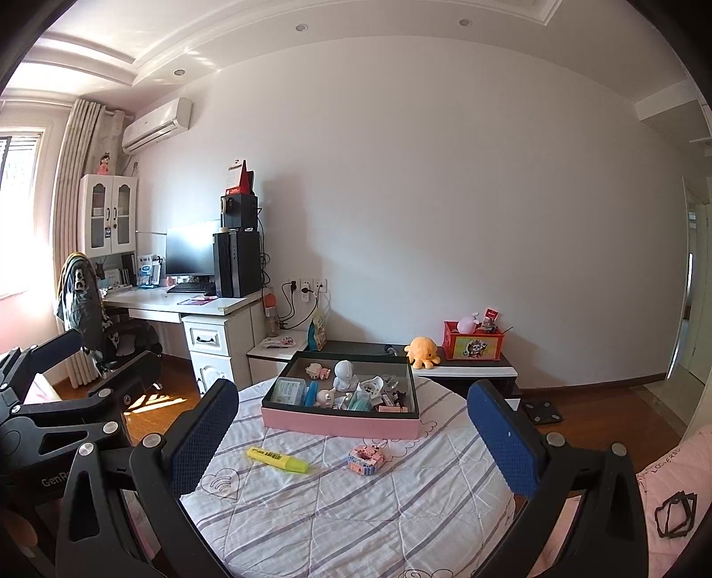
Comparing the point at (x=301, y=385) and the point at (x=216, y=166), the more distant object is the point at (x=216, y=166).
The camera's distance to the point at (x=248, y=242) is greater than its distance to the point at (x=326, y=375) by 0.82 m.
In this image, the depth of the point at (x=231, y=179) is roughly 1.36 m.
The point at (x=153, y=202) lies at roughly 1.77 m from the camera.
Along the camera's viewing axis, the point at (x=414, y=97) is 1.33 m out.
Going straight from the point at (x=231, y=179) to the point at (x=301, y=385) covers 1.37 m.
